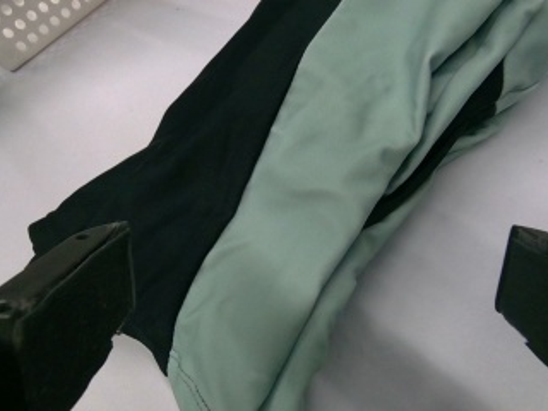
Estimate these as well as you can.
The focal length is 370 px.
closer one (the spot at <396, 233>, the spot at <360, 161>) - the spot at <360, 161>
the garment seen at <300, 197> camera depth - 14 centimeters
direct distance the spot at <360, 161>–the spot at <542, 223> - 8 centimeters
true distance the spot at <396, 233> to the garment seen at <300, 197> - 6 centimeters
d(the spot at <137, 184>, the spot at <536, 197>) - 18 centimeters
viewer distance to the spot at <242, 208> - 15 centimeters
